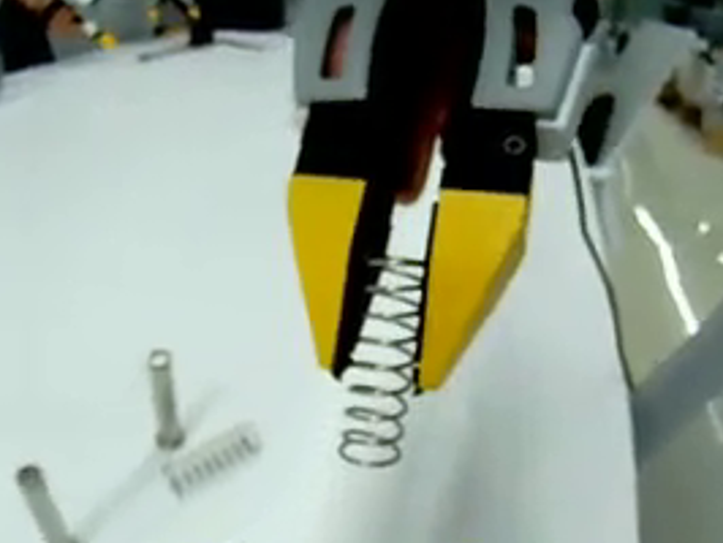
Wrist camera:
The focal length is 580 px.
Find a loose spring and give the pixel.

(216, 460)

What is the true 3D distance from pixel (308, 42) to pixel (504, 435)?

24.8cm

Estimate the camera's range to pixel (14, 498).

22.9cm

